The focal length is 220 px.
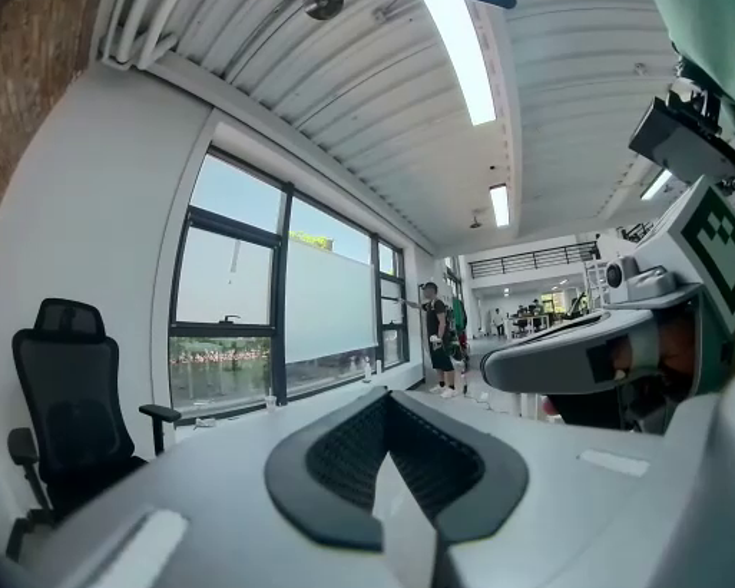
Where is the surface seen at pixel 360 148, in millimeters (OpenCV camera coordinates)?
(-96, -1521, 1998)

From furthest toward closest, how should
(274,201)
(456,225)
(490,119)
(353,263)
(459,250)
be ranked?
1. (459,250)
2. (456,225)
3. (353,263)
4. (274,201)
5. (490,119)

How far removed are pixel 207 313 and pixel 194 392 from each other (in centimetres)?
57.9

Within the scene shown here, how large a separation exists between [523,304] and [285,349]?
5.419m

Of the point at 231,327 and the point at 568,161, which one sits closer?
the point at 231,327

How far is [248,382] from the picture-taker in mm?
1636

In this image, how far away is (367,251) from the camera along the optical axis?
331.0 centimetres

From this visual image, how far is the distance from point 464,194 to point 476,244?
5.685ft

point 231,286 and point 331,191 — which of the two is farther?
point 331,191

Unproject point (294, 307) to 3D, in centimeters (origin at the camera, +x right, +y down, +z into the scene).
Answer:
(-71.8, 13.6, 208.5)

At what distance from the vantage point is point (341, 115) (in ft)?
5.189

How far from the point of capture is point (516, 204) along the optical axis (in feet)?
8.328

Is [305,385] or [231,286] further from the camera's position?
[305,385]

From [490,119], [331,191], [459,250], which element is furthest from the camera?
[459,250]

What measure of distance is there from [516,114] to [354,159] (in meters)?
1.665

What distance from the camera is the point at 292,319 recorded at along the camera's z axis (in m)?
2.055

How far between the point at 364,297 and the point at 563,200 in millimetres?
3575

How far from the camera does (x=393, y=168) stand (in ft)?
7.614

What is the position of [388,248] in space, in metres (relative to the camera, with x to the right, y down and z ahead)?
(0.390, -0.833, 3.897)

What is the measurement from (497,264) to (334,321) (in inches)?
174.19

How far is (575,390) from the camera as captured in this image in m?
0.067

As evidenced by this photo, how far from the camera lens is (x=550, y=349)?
3.12 inches

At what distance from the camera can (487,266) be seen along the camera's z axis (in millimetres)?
4917
